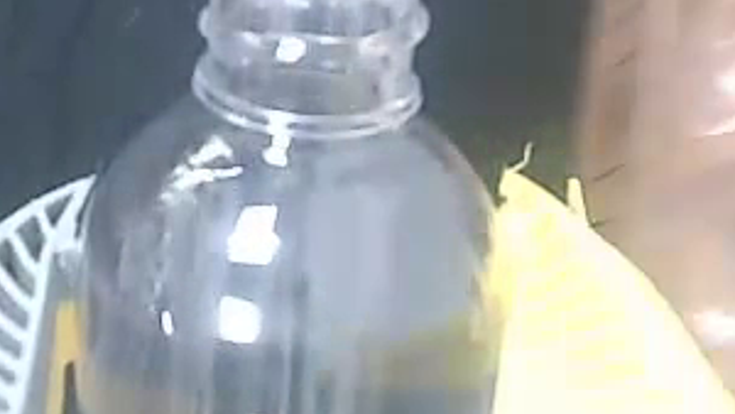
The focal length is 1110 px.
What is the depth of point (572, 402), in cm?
9.5
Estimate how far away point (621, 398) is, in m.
0.10
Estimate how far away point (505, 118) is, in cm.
23.9
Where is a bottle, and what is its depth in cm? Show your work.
Location: (287, 319)
Edge pixels: (82, 297), (491, 297)
Span in the image = 491 - 82 = 409 px
Physical span ≈ 4.0 cm
Distance from the camera = focal length * physical span / span in the image = 1110 * 4.0 / 409 = 10.9 cm
